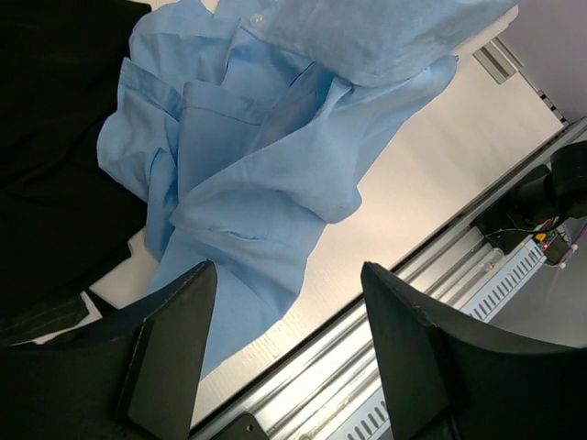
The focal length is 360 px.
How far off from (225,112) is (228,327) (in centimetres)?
22.3

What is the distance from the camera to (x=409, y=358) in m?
0.091

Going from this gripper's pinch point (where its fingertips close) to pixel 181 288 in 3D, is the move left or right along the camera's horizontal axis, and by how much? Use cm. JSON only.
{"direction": "left", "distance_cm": 3.2}

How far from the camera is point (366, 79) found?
189 millimetres

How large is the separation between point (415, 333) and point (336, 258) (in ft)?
1.229

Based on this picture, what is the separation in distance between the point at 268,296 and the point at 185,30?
0.355 metres

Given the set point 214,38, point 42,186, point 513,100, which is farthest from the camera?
point 513,100

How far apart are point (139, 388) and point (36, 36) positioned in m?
0.499

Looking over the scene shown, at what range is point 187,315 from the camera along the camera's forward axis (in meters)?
0.107

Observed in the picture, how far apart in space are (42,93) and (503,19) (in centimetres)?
63.3

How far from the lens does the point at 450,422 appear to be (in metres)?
0.071

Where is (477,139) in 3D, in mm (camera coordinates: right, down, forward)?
(305, -140, 594)

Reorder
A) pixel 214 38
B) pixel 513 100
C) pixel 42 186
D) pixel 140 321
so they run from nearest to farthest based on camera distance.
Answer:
pixel 140 321
pixel 42 186
pixel 214 38
pixel 513 100

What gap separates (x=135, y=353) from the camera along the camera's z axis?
73 mm

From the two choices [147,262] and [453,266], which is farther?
[453,266]

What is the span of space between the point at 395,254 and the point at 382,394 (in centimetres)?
17.6

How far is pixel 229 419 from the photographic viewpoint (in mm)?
371

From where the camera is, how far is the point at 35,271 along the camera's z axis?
0.337 meters

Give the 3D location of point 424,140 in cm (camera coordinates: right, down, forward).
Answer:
(20.4, -13.0, 56.1)

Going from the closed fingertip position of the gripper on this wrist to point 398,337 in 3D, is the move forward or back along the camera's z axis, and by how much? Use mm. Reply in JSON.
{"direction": "back", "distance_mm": 48}

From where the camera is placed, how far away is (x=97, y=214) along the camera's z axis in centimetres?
37.9

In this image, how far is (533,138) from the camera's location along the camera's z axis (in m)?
0.635

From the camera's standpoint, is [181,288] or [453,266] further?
[453,266]

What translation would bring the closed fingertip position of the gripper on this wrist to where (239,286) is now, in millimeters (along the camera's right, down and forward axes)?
(-50, 41, 191)

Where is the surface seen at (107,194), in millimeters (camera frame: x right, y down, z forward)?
(-205, -31, 389)

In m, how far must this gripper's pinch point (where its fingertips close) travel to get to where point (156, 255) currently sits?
0.290

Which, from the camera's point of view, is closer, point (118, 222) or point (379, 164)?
point (118, 222)
